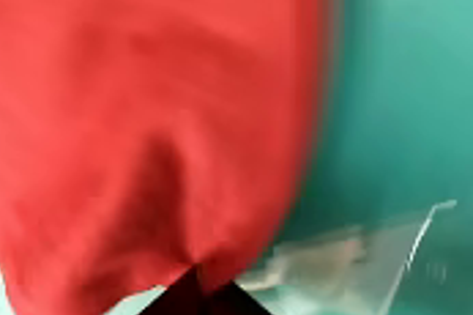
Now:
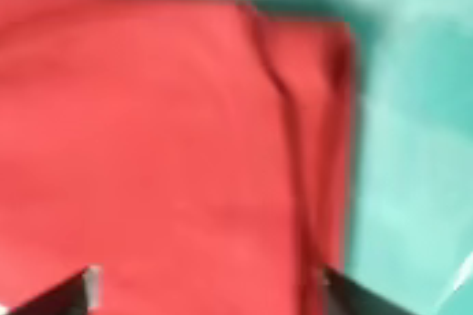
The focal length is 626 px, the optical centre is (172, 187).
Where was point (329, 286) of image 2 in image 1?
on the gripper
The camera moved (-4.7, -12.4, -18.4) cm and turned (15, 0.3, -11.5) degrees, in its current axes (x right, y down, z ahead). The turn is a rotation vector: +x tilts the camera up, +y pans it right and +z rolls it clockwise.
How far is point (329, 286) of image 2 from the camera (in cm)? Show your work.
Match in image 1: it moves with the camera, so can't triangulate
Estimated depth: about 17.9 cm
